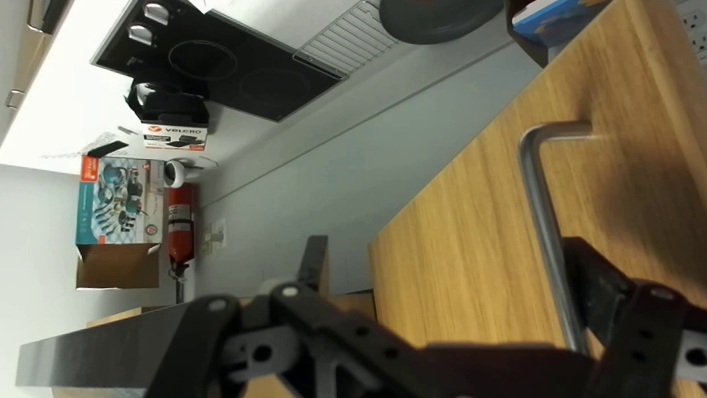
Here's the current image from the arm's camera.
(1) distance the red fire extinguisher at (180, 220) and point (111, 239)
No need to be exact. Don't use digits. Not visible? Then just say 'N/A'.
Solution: Thirty-four centimetres
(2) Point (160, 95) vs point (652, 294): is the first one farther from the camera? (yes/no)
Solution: Yes
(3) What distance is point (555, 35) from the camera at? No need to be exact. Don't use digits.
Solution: Seventy-one centimetres
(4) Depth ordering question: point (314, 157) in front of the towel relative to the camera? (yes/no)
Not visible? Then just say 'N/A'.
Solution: N/A
